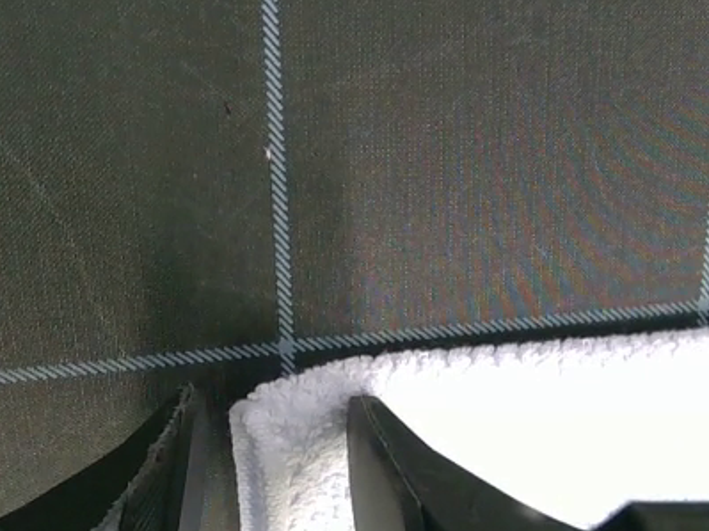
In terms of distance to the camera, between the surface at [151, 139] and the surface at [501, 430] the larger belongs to the surface at [501, 430].
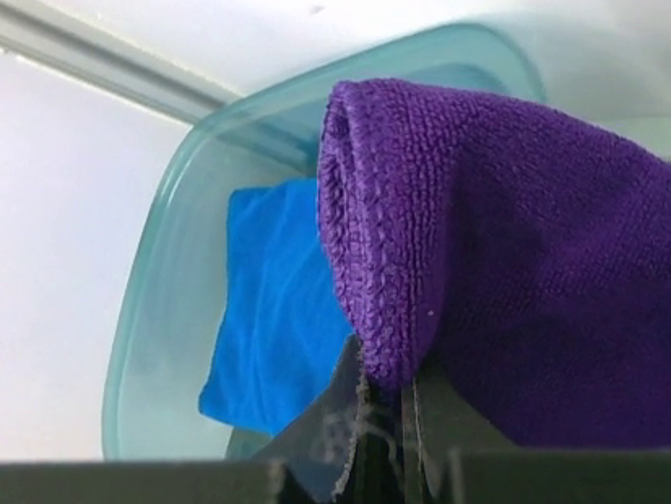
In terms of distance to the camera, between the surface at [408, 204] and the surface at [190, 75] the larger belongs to the surface at [190, 75].
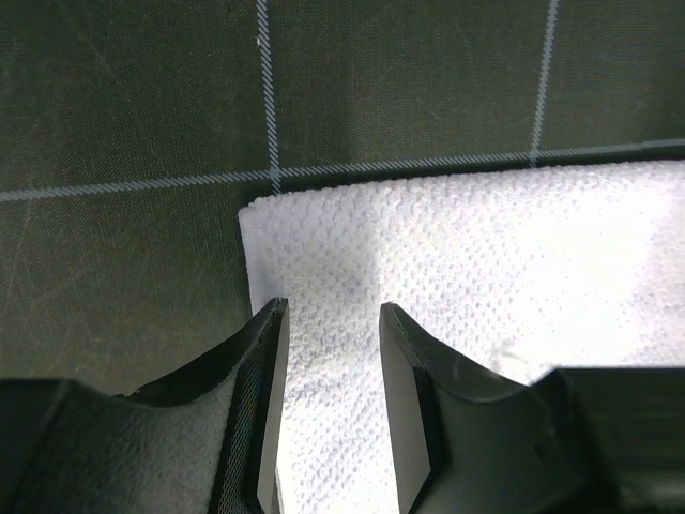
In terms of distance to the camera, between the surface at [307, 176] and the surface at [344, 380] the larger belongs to the surface at [344, 380].
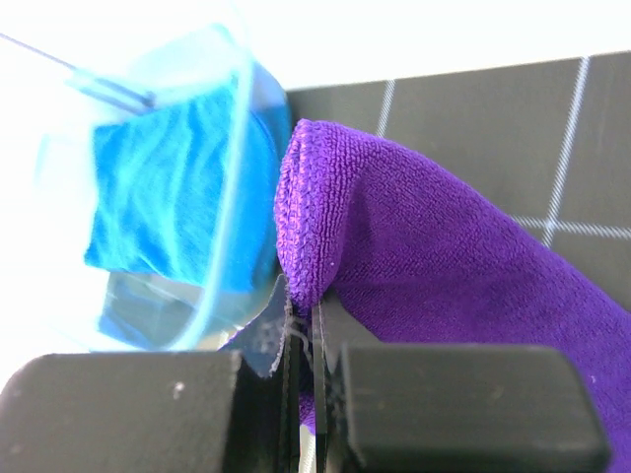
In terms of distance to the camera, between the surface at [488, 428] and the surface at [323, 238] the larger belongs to the surface at [323, 238].
